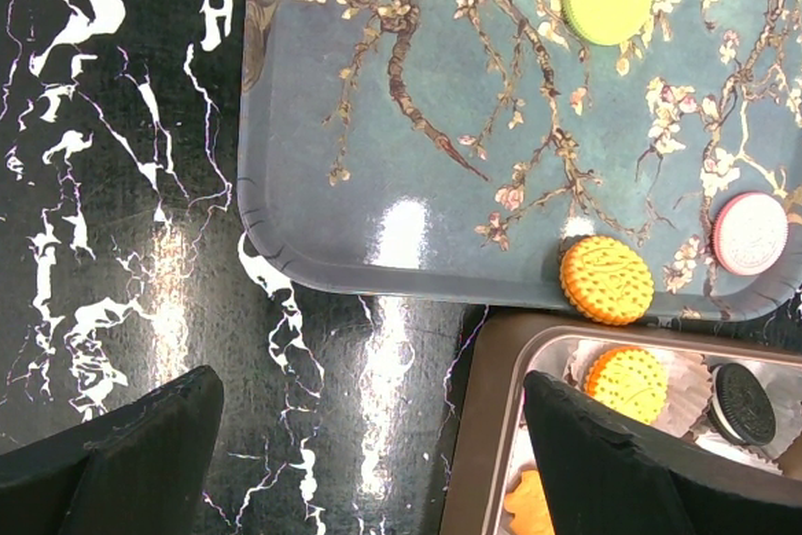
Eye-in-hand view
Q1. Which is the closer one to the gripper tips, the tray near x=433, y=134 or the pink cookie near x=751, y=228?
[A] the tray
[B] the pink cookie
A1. A

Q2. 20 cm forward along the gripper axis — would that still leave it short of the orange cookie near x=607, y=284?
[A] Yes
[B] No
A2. B

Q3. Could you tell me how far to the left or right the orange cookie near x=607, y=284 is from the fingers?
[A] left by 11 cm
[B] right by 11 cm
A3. B

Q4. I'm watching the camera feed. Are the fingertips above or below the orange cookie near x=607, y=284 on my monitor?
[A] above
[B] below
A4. B

